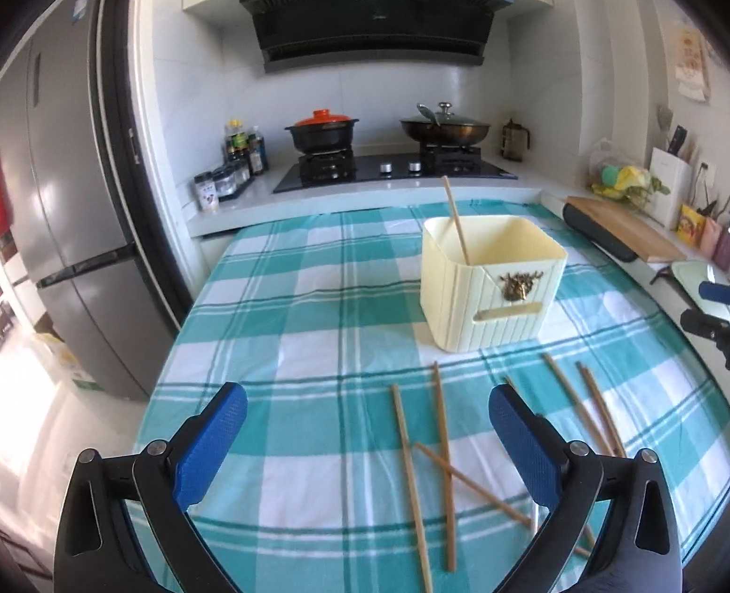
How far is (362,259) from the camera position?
531mm

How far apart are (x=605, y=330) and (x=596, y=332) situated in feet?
0.074

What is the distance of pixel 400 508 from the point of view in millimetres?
200

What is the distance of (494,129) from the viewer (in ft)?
3.553

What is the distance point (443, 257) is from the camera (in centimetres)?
28.7

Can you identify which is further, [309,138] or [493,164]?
[493,164]

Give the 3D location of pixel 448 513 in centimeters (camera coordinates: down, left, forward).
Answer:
(18.4, -7.1, 19.0)

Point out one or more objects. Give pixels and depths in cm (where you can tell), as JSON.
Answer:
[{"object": "cream holder", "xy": [491, 283], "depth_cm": 27.7}, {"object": "checked cloth", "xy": [293, 321], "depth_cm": 40.6}, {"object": "single chopstick", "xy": [456, 221], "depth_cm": 36.1}, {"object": "fridge", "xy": [63, 227]}, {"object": "stove", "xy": [397, 168], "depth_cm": 85.5}]

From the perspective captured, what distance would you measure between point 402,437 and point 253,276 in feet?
1.301

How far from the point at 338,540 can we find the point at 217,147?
1144mm

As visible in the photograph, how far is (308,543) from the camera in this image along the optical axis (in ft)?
0.575

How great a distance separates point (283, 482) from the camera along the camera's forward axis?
224 mm

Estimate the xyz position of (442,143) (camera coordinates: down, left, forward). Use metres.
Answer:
(-0.491, -0.246, 0.817)

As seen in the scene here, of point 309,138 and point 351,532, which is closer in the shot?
point 351,532

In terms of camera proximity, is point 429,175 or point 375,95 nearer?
point 429,175

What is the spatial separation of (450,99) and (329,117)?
59.8cm

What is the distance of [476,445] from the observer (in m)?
0.240

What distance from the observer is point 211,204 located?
72.1 centimetres
